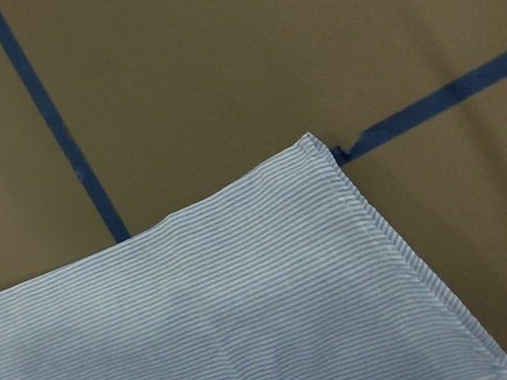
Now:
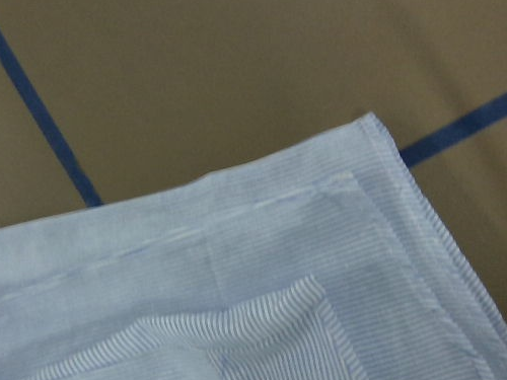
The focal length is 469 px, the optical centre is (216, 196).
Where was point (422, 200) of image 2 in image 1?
moved
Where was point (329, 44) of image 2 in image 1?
[319, 8]
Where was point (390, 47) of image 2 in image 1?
[381, 12]
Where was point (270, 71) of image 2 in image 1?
[259, 35]
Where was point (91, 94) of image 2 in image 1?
[80, 57]
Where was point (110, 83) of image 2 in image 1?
[98, 46]
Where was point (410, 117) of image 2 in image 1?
[398, 83]
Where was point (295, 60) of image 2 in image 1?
[285, 24]
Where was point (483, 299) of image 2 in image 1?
moved
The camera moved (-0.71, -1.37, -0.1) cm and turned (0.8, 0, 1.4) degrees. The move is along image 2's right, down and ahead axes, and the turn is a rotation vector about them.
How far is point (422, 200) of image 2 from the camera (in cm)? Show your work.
Match in image 1: it moved, so can't triangulate
Estimated depth ≈ 20.6 cm
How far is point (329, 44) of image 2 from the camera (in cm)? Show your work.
Match in image 1: (319, 8)
Lens distortion: small
Corrected for the turn = (319, 8) rotated by (-0.8, 0, -1.4) degrees = (314, 13)
Disparity in y = 13 - 44 = -31 px
Pixels from centre = 13 - 196 = -183 px
Depth = (focal length × move down - pixels from centre × move ahead) / disparity = (469 × (-1.37) - (-183) × (-0.1)) / (-31) = (-642.53 - 18.3) / (-31) = -660.83 / (-31) = 21.3 cm
